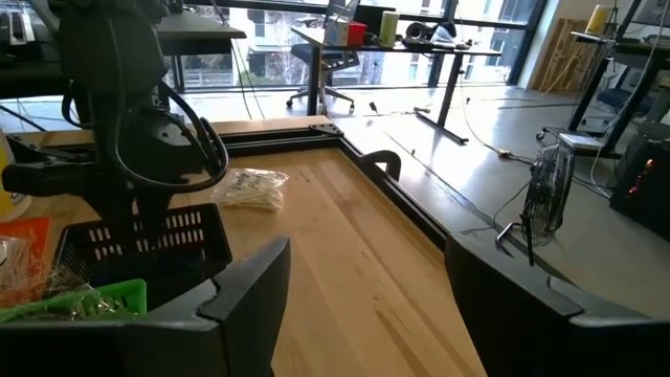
Robot: what's my move to the black basket at [175, 261] in my own frame, on all axes (mm)? No need to be exact.
=> left by 207; down by 165; forward by 244
The orange basket at [28, 229]: still ahead of the fingertips after they advance 90 millimetres in the direction they face? Yes or no?
=> Yes.
Robot, is the green basket at [121, 294] under 200 millimetres from your finger tips? Yes or no?
=> No.
Find the left/right offset of the orange basket at [28, 229] relative to the tips of the gripper. Give it in mm. No need to be exact.
=> left by 335
